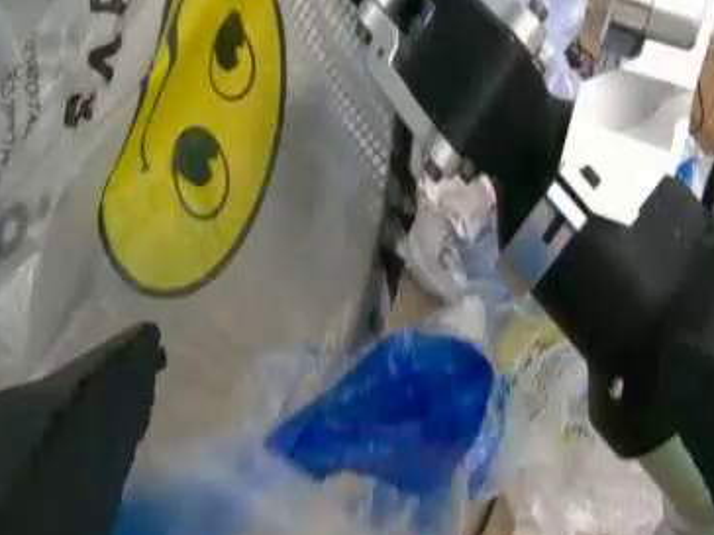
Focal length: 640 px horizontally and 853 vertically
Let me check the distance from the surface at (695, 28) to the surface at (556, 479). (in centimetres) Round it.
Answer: Best guess: 61 cm.
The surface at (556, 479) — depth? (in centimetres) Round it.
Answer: 74 cm or so.
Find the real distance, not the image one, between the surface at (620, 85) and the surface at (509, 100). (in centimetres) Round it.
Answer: They're about 4 cm apart.
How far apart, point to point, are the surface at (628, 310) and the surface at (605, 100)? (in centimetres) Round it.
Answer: That's roughly 5 cm.
